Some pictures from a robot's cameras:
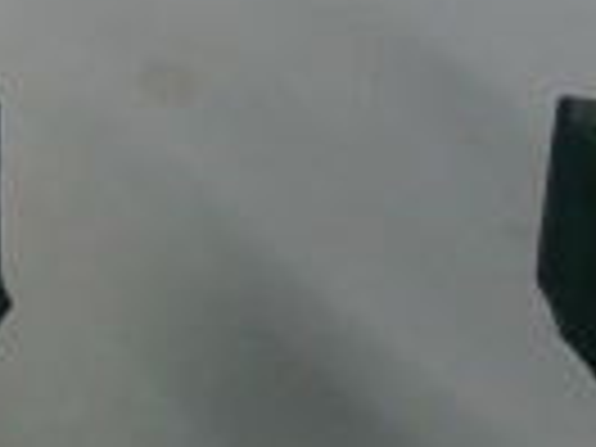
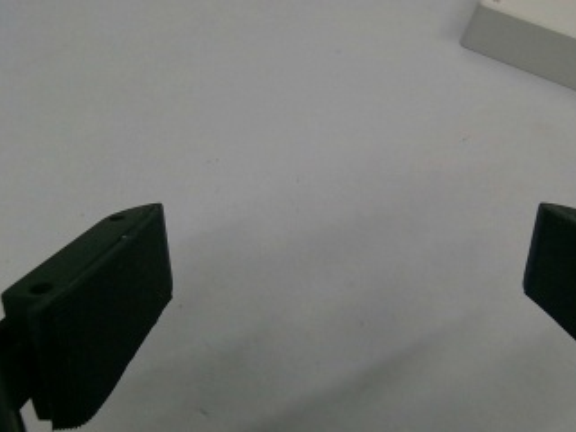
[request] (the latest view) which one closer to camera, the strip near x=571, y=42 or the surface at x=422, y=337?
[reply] The surface at x=422, y=337 is in front.
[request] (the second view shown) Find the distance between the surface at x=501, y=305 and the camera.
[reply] Maybe 12.7 cm.
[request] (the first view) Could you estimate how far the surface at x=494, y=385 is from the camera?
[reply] 14.8 cm, roughly.
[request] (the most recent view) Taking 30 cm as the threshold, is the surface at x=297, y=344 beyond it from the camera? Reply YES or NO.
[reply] NO
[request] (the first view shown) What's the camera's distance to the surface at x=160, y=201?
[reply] Somewhere near 14.6 cm.
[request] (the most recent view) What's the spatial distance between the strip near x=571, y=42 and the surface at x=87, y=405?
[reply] roughly 23.0 cm
